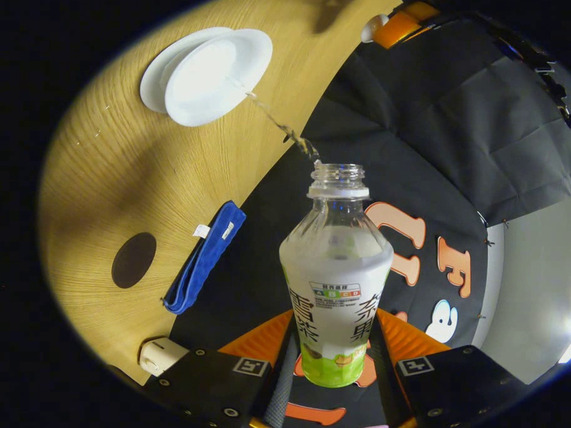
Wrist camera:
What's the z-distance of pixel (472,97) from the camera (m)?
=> around 0.492 metres
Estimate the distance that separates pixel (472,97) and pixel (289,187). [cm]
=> around 105.9 centimetres
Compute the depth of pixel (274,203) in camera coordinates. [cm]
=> around 60.7 centimetres
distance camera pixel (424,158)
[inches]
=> around 28.4 inches
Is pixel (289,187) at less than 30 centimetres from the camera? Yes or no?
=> no
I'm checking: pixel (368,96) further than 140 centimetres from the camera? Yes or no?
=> no
